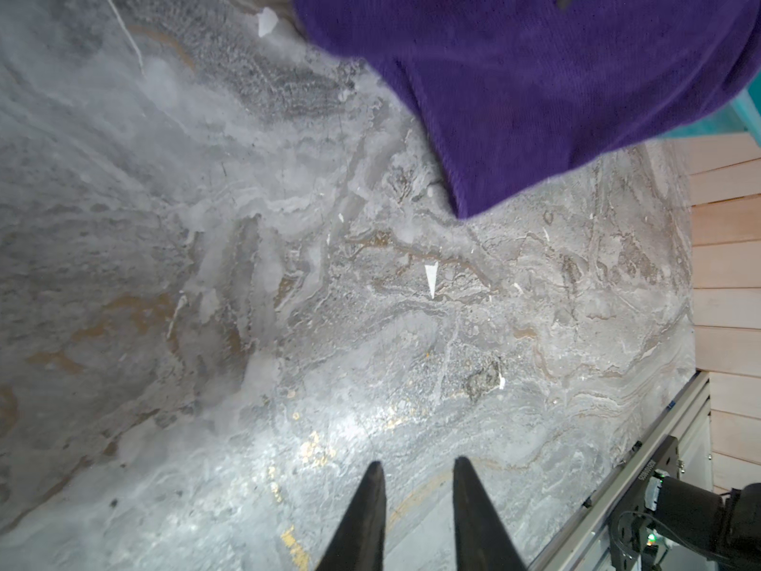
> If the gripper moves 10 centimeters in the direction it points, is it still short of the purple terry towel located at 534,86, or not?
yes
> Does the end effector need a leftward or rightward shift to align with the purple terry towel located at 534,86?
right
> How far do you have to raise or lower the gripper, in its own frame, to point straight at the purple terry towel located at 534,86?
10.7 centimeters up
